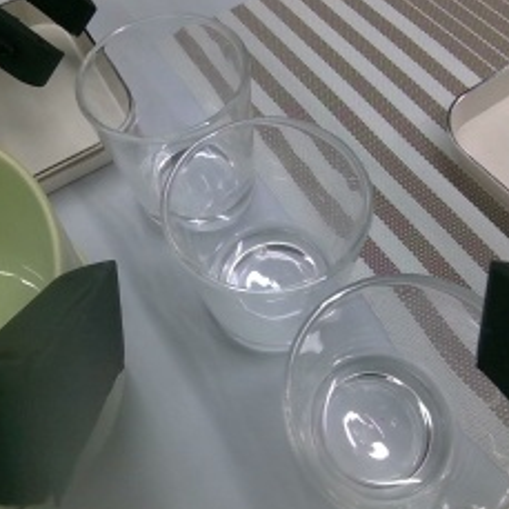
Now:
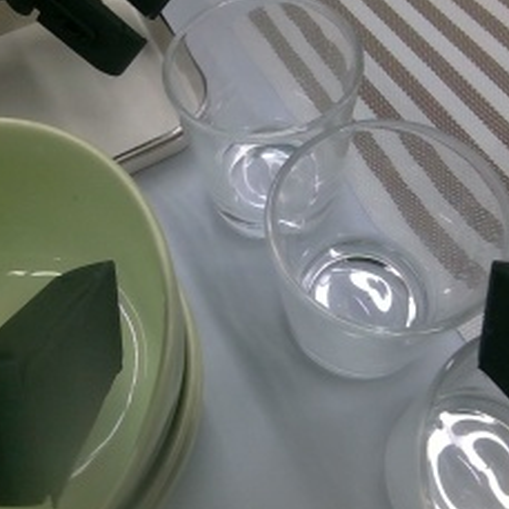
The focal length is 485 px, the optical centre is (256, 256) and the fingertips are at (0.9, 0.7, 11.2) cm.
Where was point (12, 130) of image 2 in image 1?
out of view
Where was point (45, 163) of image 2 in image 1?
out of view
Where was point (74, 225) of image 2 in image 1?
out of view
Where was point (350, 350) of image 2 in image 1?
[267, 327]
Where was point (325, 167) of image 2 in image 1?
[238, 166]
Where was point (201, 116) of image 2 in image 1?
[127, 127]
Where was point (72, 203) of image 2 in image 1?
out of view
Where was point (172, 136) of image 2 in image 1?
[101, 146]
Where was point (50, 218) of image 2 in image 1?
out of view
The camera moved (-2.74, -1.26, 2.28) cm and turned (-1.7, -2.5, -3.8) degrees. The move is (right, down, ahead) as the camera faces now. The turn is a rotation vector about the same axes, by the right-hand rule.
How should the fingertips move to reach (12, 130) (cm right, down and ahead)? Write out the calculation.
In image 1: out of view, so can't triangulate
Depth ≈ 13.4 cm
Right of the camera = (x - centre x) × depth / focal length = (12 - 256) × 13.4 / 485 = -6.7 cm
Down from the camera = (y - centre y) × depth / focal length = (130 - 256) × 13.4 / 485 = -3.5 cm
Offset = (right, down, depth) - fingertips = (-6.7, -3.5, 13.4) - (0.9, 0.7, 11.2) = (-7.6, -4.2, 2.2) cm
Between the fingers? no
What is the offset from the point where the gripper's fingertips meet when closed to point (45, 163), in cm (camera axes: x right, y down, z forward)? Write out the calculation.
In image 1: out of view, so can't triangulate
Depth ≈ 14.1 cm
Right of the camera = (x - centre x) × depth / focal length = (45 - 256) × 14.1 / 485 = -6.1 cm
Down from the camera = (y - centre y) × depth / focal length = (163 - 256) × 14.1 / 485 = -2.7 cm
Offset = (right, down, depth) - fingertips = (-6.1, -2.7, 14.1) - (0.9, 0.7, 11.2) = (-7.0, -3.4, 2.9) cm
Between the fingers? no
